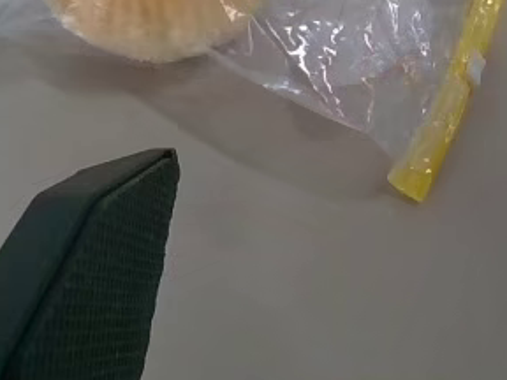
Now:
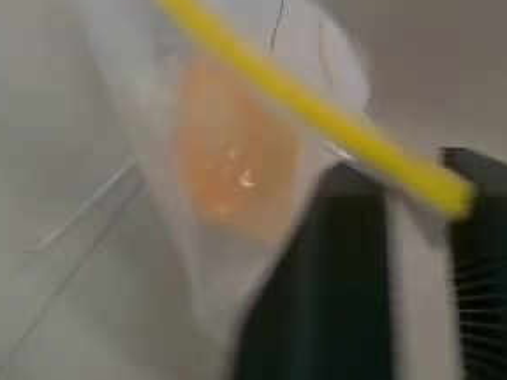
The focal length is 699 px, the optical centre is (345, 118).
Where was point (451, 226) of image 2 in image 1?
on the gripper
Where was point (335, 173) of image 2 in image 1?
on the gripper
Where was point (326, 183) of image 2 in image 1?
on the gripper
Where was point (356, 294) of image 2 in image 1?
on the gripper
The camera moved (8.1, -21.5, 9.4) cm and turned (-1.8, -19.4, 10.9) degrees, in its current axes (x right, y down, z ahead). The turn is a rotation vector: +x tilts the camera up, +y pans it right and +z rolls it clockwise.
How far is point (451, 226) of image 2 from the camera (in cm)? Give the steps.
In image 1: it moves with the camera, so can't triangulate
Estimated depth ≈ 8.2 cm
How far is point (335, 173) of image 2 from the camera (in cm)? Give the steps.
In image 1: it moves with the camera, so can't triangulate
Estimated depth ≈ 8.5 cm
